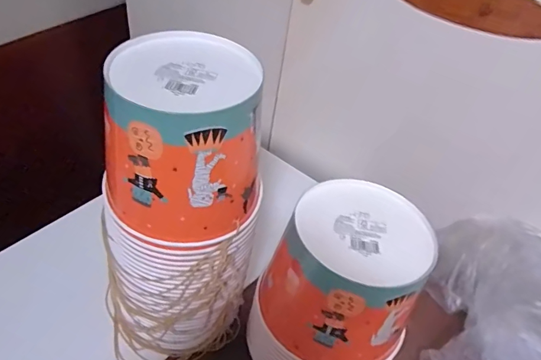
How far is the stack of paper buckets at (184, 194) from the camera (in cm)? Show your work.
Edge pixels: (184, 31), (184, 357)
Real size ≈ 34.4 cm
Size in pixels = 357 − 31 = 326 px
Focal length ≈ 440 px
Distance = focal length × real size ÷ size in pixels = 440 × 34.4 ÷ 326 = 46.4 cm
